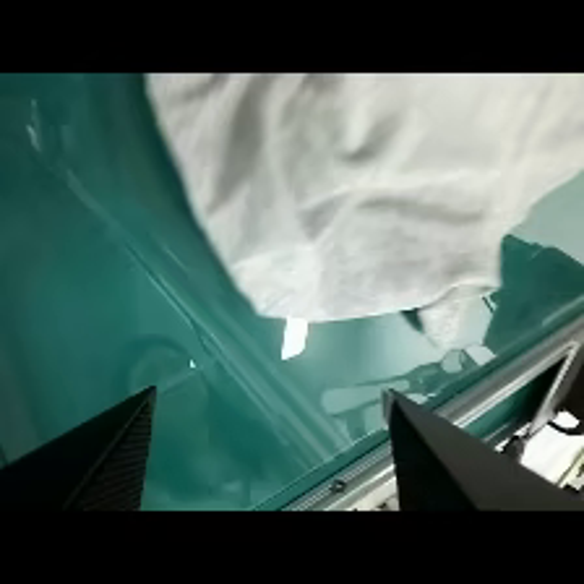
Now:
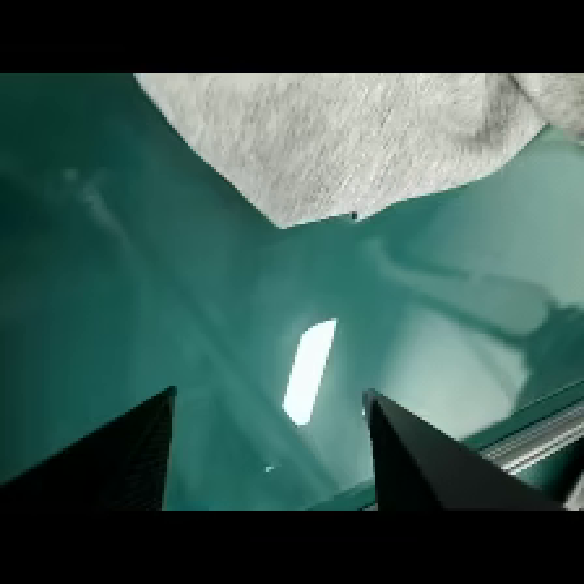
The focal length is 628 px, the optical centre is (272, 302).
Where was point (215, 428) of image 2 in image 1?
[209, 455]
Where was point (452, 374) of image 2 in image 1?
[405, 365]
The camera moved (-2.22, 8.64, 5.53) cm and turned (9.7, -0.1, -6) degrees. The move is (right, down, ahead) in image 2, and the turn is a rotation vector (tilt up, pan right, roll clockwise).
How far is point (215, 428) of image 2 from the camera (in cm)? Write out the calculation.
In image 1: (209, 455)
Lens distortion: small
With the camera's turn undone = (209, 455) rotated by (-9.7, 0.1, 6) degrees = (184, 565)
Disparity in y = 565 − 428 = 137 px
Pixels from centre = 565 − 302 = 263 px
Depth = (focal length × move down − pixels from centre × move ahead) / disparity = (628 × 8.64 − 263 × 5.53) / 137 = (5425.92 − 1454.39) / 137 = 3971.53 / 137 = 29.0 cm
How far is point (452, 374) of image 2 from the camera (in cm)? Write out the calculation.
In image 1: (405, 365)
Lens distortion: small
With the camera's turn undone = (405, 365) rotated by (-9.7, 0.1, 6) degrees = (397, 490)
Disparity in y = 490 − 374 = 116 px
Pixels from centre = 490 − 302 = 188 px
Depth = (focal length × move down − pixels from centre × move ahead) / disparity = (628 × 8.64 − 188 × 5.53) / 116 = (5425.92 − 1039.64) / 116 = 4386.28 / 116 = 37.8 cm
